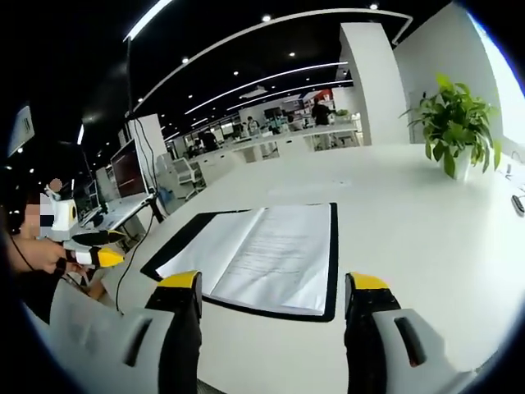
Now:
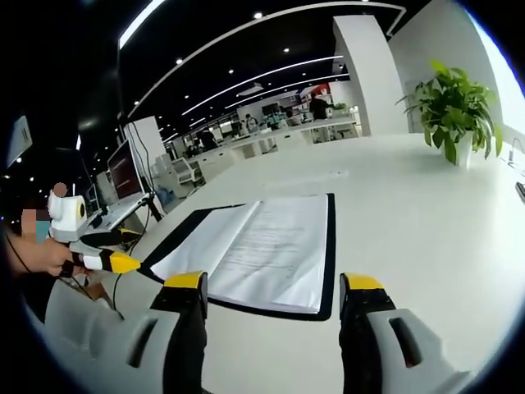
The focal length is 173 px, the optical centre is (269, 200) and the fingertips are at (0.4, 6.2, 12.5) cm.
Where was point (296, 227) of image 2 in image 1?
[301, 235]
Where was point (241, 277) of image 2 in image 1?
[249, 281]
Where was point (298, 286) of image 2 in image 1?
[305, 291]
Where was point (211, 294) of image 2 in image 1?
[220, 297]
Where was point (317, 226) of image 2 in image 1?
[321, 234]
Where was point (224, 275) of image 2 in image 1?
[232, 279]
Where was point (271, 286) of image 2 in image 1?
[279, 290]
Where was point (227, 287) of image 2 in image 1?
[236, 291]
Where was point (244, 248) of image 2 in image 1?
[252, 254]
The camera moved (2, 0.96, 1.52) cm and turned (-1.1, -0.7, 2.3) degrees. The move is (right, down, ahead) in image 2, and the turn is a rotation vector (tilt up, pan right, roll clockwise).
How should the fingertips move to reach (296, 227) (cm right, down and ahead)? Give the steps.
Same point in image 1: (301, 235)
Lens distortion: small
Corrected for the turn = (301, 235) rotated by (1.1, 0.7, -2.3) degrees = (304, 230)
Parallax in x = 304 − 296 = 8 px, too small to triangulate
Estimated depth ≈ 33.1 cm
Right of the camera = (x − centre x) × depth / focal length = (296 − 269) × 33.1 / 173 = 5.2 cm
Down from the camera = (y − centre y) × depth / focal length = (227 − 200) × 33.1 / 173 = 5.2 cm
From the fingertips = (right, down, depth) − fingertips = (5.2, 5.2, 33.1) − (0.4, 6.2, 12.5) = (4.8, -1.0, 20.6) cm
Between the fingers? no
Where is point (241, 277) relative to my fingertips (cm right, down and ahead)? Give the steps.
Same point in image 1: (249, 281)
Lens distortion: too large to triangulate
Estimated depth ≈ 25.2 cm
Right of the camera ≈ -4.4 cm
Down from the camera ≈ 12.0 cm
From the fingertips = (right, down, depth) − fingertips = (-4.4, 12.0, 25.2) − (0.4, 6.2, 12.5) = (-4.8, 5.8, 12.7) cm
Between the fingers? no
